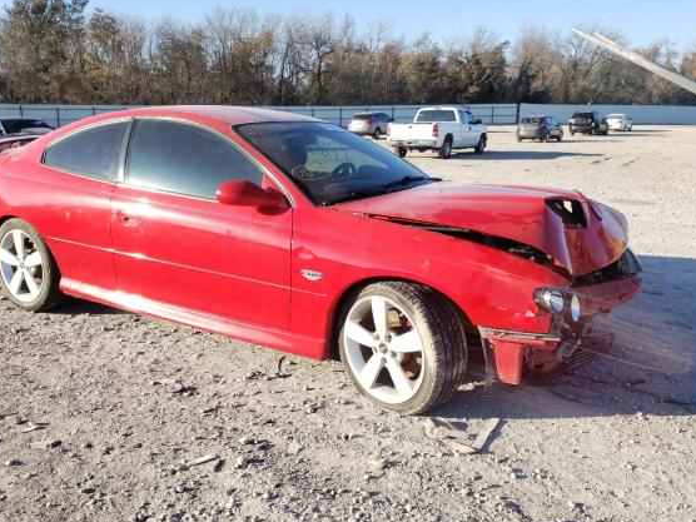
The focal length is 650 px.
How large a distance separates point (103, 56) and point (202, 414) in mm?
53274

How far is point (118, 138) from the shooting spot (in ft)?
14.5

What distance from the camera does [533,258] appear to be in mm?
3314

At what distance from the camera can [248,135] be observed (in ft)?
13.1

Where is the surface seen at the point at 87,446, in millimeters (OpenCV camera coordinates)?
(-1219, 865, 3020)

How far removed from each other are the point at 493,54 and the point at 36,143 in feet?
236

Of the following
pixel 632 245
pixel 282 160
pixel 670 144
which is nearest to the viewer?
pixel 282 160

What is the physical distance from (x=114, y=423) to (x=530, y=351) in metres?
2.09

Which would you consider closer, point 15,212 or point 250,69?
point 15,212

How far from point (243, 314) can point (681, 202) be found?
10213 millimetres

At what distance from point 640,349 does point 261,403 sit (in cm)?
254

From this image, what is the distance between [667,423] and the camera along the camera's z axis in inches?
132

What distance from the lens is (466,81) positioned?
70.5 metres

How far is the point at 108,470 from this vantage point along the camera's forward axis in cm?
282

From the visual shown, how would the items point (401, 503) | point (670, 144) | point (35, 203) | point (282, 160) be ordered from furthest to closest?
point (670, 144) > point (35, 203) > point (282, 160) > point (401, 503)

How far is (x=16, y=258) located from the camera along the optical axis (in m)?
4.88

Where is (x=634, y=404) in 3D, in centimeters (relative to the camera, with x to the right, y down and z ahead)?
(154, 78, 356)

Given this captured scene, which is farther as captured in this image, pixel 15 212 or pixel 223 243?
pixel 15 212

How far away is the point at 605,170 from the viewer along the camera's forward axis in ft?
62.1

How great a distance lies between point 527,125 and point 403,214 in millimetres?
33502

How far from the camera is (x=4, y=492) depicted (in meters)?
2.63

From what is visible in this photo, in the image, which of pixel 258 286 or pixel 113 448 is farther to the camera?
pixel 258 286

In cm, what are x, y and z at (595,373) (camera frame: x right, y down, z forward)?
(149, 68, 398)
